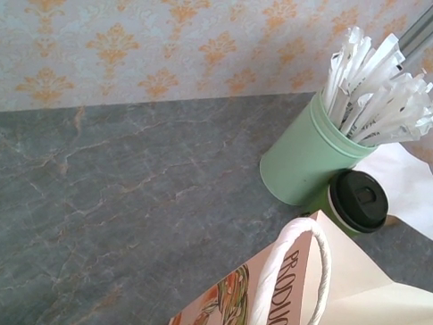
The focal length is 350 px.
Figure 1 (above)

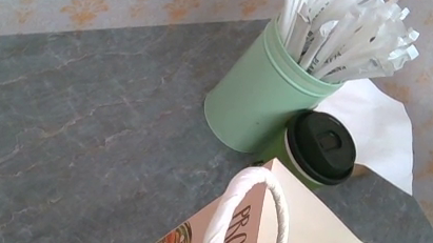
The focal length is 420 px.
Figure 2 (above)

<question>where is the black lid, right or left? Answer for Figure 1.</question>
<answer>right</answer>
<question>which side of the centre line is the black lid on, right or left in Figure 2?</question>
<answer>right</answer>
